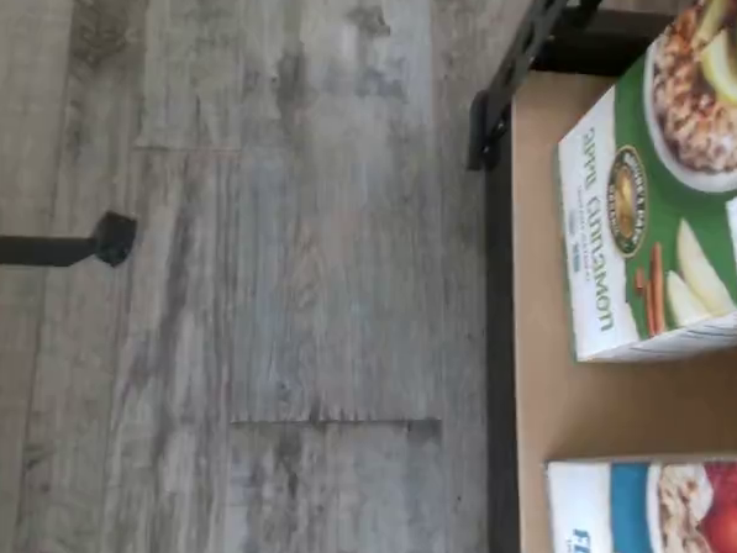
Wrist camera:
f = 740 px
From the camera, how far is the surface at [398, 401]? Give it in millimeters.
~465 millimeters

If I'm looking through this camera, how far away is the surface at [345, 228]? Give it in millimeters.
~492 millimeters

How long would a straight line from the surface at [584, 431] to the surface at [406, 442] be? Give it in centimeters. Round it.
~12 centimeters

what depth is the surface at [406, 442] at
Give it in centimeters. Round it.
~46 centimeters

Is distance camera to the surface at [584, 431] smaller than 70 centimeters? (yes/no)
yes

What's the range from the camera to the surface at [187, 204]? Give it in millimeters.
~488 millimeters

